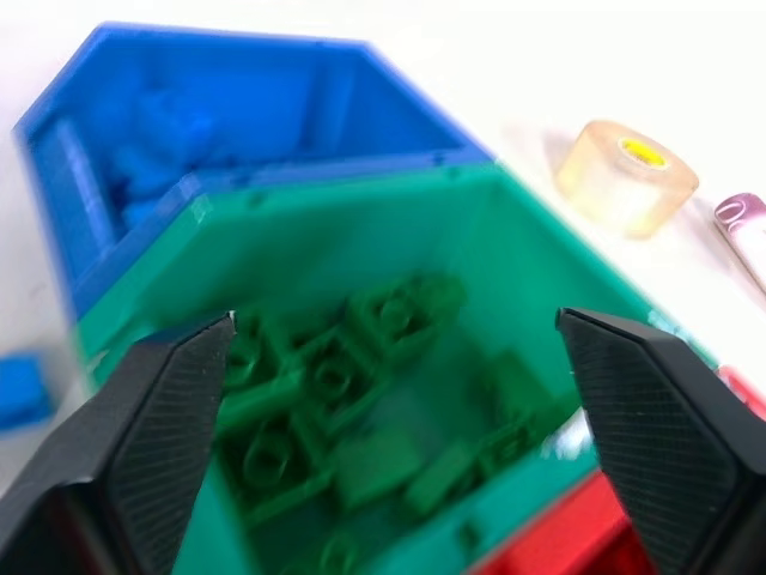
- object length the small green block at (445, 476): 3cm
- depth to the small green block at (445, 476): 17cm
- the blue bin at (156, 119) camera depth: 21cm
